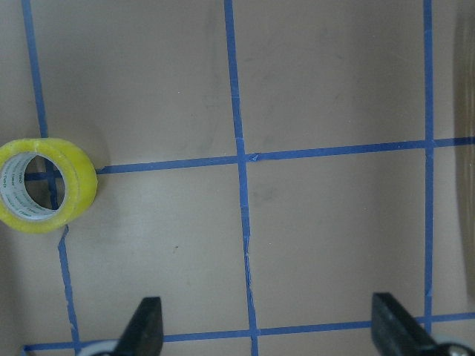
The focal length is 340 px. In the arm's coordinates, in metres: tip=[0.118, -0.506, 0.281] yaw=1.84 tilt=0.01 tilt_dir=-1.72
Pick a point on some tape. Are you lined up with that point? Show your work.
Tape: pixel (20, 211)
Spot straight below the gripper: (251, 203)
Error right in the image ≈ -0.277 m
Error up in the image ≈ 0.002 m
Image right, in the arm's axes = (cos(yaw), sin(yaw)) = (cos(1.84), sin(1.84)) = (-0.266, 0.964)
Image up, in the arm's axes = (-sin(yaw), cos(yaw)) = (-0.964, -0.266)
Move = error right × image right + error up × image up = -0.277 × (-0.266, 0.964) + 0.002 × (-0.964, -0.266) = (0.072, -0.268) m
Target = tip + move = (0.118, -0.506) + (0.072, -0.268) = (0.190, -0.774) m
Length of the move = √(0.072² + (-0.268)²) = 0.278 m
Lined up (within 0.02 m)? 0.278 ≥ 0.02, so no
